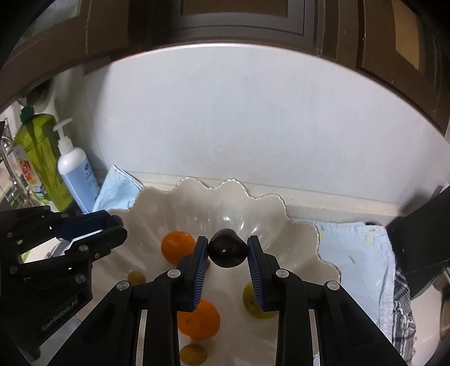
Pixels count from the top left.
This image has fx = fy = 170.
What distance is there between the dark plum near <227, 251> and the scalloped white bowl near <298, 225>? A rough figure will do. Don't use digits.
twelve centimetres
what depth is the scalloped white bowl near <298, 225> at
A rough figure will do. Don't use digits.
nineteen centimetres
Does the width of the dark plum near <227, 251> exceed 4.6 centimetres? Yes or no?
no
